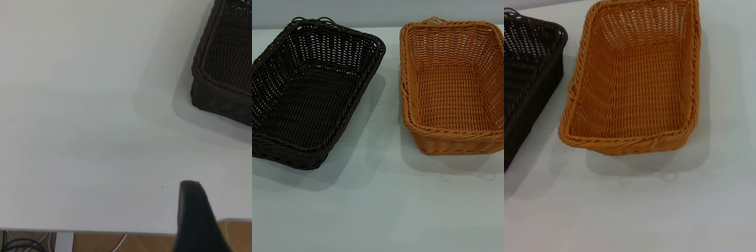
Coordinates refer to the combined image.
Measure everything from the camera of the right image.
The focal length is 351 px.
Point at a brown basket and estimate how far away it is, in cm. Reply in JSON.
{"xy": [637, 72], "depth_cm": 66.8}
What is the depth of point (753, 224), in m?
0.49
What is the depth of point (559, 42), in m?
0.65
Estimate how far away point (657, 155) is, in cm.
57.3
